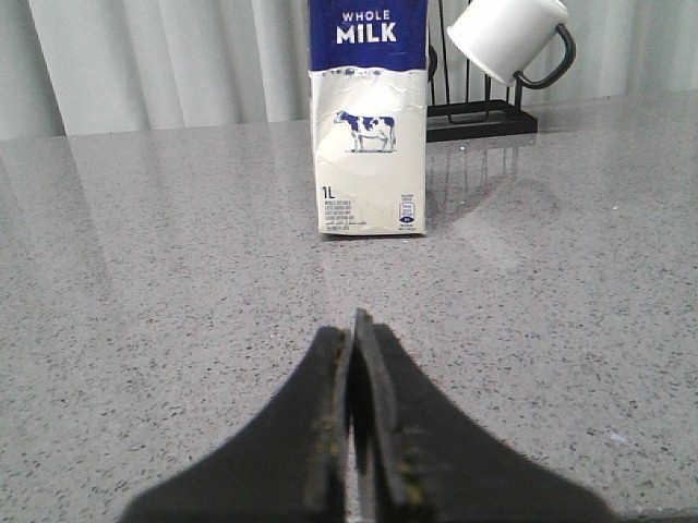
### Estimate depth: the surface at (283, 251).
363 mm

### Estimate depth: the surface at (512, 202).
412 mm

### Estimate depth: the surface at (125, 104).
750 mm

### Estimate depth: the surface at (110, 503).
187 mm

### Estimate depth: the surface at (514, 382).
225 mm

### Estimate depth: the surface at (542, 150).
527 mm

